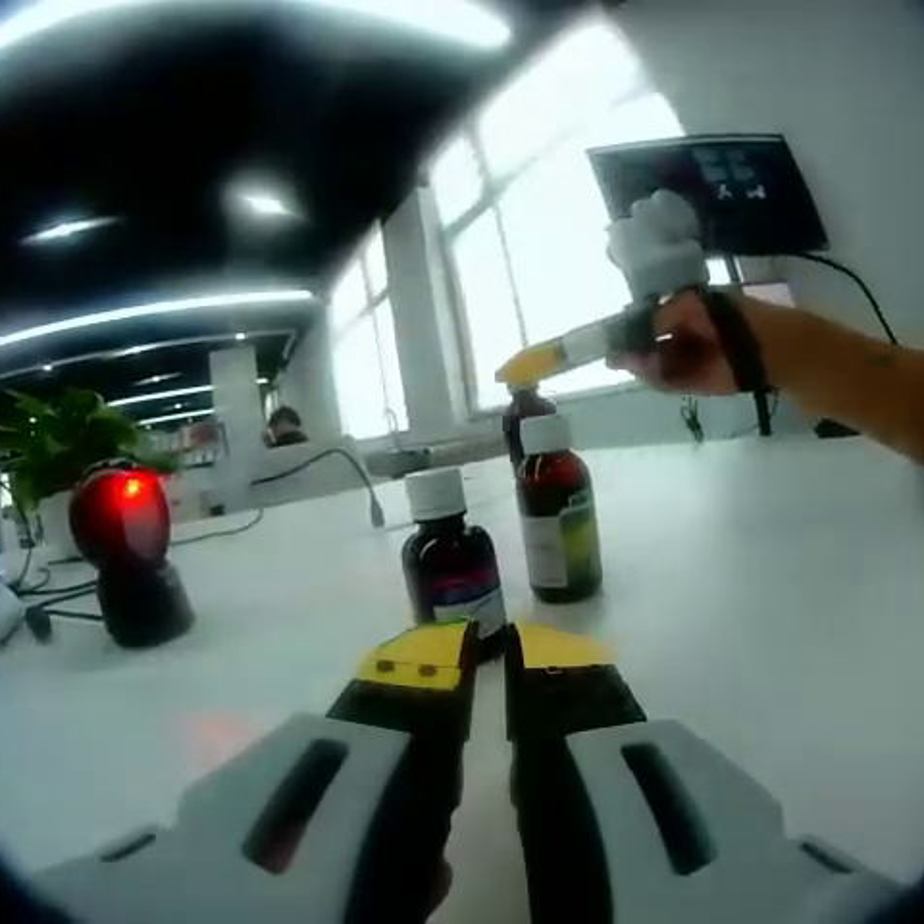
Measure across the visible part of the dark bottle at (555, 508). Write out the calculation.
Real size ≈ 4.3 cm
Edge pixels: (522, 514), (594, 503)
Apparent size = √((594 - 522)² + (514 - 503)²) = 73 px
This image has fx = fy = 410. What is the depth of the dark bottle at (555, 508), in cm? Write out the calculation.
Distance from the camera = focal length × real size / apparent size = 410 × 4.3 / 73 = 24.2 cm
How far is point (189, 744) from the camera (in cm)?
10.7
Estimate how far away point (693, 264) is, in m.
0.229
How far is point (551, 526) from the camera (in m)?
0.229
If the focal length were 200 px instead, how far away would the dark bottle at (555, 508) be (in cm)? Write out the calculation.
Distance from the camera = focal length × real size / apparent size = 200 × 4.3 / 73 = 11.8 cm
